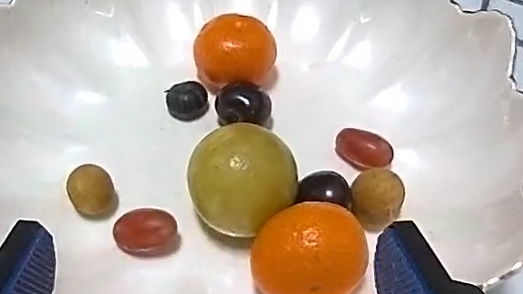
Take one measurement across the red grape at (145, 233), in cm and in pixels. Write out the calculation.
Physical size: about 2.8 cm
Endpoints: (113, 233), (178, 233)
Size in the image = 178 - 113 = 65 px
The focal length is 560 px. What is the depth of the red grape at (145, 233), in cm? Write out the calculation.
Depth = focal length * physical size / size in the image = 560 * 2.8 / 65 = 24.1 cm
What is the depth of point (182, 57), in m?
0.330
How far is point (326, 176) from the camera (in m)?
0.239
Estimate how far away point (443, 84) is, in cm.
27.7
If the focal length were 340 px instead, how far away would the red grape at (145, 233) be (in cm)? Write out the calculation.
Depth = focal length * physical size / size in the image = 340 * 2.8 / 65 = 14.6 cm
